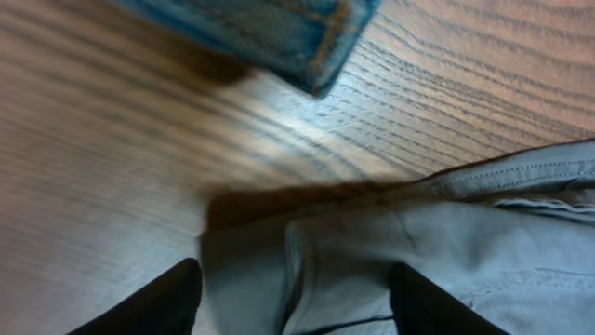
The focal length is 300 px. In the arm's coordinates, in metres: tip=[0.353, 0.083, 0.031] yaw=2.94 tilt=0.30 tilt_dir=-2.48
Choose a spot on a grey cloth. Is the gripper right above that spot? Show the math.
Grey cloth: at (296, 265)
Where the gripper would land: (291, 263)
Gap right in the image ≈ 0.002 m
Gap up in the image ≈ -0.001 m
Image right, in the arm's axes = (cos(yaw), sin(yaw)) = (cos(2.94), sin(2.94)) = (-0.980, 0.200)
Image up, in the arm's axes = (-sin(yaw), cos(yaw)) = (-0.200, -0.980)
Move = gap right * image right + gap up * image up = 0.002 * (-0.980, 0.200) + (-0.001) * (-0.200, -0.980) = (-0.002, 0.001) m
Goal = tip + move = (0.353, 0.083) + (-0.002, 0.001) = (0.351, 0.084) m
Distance to move = sqrt((-0.002)^2 + 0.001^2) = 0.002 m
Lined up (within 0.02 m)? 0.002 < 0.02, so yes
